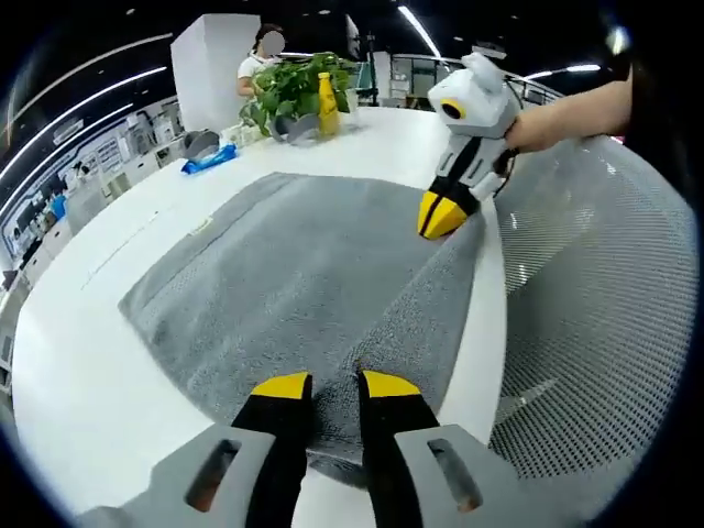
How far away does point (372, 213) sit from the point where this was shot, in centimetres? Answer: 27.4cm.
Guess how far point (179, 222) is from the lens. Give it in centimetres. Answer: 31.4cm.
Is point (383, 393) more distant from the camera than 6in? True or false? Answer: False.
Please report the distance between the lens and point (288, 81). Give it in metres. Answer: 0.508m.
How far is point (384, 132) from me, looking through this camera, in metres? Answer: 0.664m.
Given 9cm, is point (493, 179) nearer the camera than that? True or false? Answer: False.
